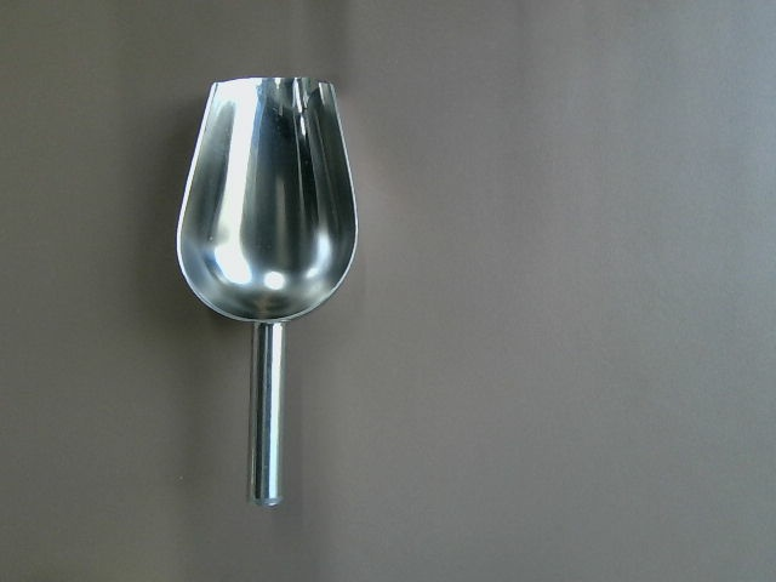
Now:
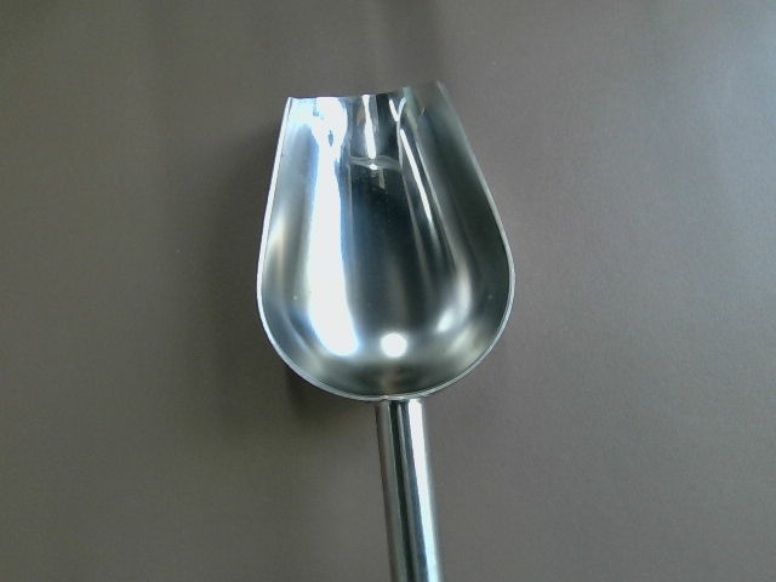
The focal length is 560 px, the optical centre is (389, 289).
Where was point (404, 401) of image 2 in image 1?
[270, 324]
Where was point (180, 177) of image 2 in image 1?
[134, 129]
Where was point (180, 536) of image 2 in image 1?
[124, 391]
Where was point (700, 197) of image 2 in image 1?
[528, 190]
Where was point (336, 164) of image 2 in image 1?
[249, 135]
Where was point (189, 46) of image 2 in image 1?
[146, 18]
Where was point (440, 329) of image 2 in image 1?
[307, 272]
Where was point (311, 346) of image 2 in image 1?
[214, 275]
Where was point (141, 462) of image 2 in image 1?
[99, 339]
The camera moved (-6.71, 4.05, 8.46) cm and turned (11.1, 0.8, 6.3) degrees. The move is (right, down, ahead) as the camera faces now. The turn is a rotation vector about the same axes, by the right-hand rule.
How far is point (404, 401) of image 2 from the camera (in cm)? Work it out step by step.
Same point in image 1: (270, 324)
Lens distortion: small
Without the rotation = (270, 324) rotated by (-11.1, -0.8, -6.3) degrees = (268, 450)
Disparity in x = 268 - 404 = -136 px
Pixels from centre = 268 - 389 = -121 px
Depth = (focal length × move right - pixels from centre × move ahead) / disparity = (560 × (-6.71) - (-121) × 8.46) / (-136) = (-3757.6 - (-1023.66)) / (-136) = -2733.94 / (-136) = 20.1 cm
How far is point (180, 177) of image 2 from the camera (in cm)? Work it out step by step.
Same point in image 1: (134, 129)
Lens distortion: small
Without the rotation = (134, 129) rotated by (-11.1, -0.8, -6.3) degrees = (123, 269)
Disparity in y = 269 - 177 = 92 px
Pixels from centre = 269 - 289 = -20 px
Depth = (focal length × move down - pixels from centre × move ahead) / disparity = (560 × 4.05 - (-20) × 8.46) / 92 = (2268 - (-169.2)) / 92 = 2437.2 / 92 = 26.5 cm
